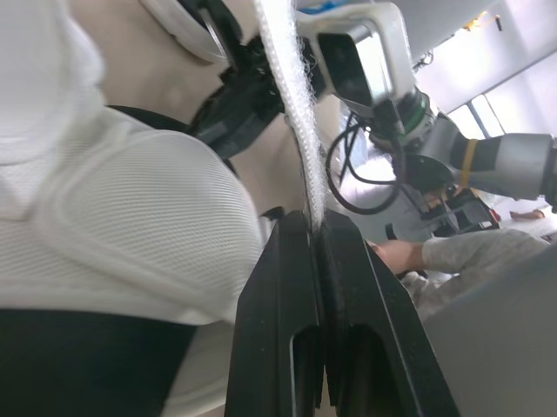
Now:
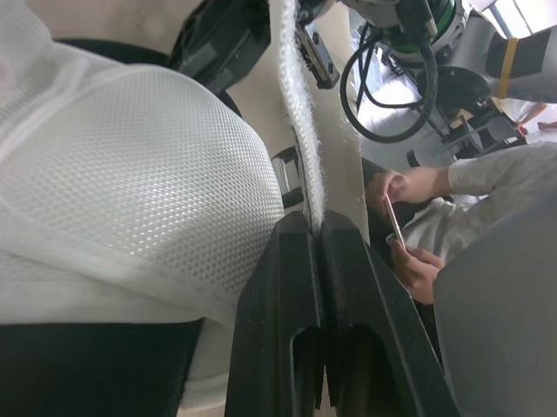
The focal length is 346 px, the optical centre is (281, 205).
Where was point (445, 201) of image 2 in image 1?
[419, 275]
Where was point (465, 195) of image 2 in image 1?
[437, 271]
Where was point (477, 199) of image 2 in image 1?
[449, 276]
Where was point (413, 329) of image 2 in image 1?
on the gripper
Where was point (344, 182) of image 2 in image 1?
hidden
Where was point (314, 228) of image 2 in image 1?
on the gripper
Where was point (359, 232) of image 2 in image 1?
on the gripper
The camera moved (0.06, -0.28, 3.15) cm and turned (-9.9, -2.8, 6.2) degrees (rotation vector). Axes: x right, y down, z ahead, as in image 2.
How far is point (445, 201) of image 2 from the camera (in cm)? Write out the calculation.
Match in image 1: (419, 275)
Lens distortion: small
Corrected for the turn = (419, 275) rotated by (9.9, 2.8, -6.2) degrees = (440, 199)
Shift in x = 440 - 445 = -5 px, too small to triangulate
Estimated depth ~ 88.9 cm
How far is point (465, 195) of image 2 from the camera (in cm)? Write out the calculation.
Match in image 1: (437, 271)
Lens distortion: small
Corrected for the turn = (437, 271) rotated by (9.9, 2.8, -6.2) degrees = (459, 193)
Shift in x = 459 - 465 = -6 px, too small to triangulate
Estimated depth ~ 86.9 cm
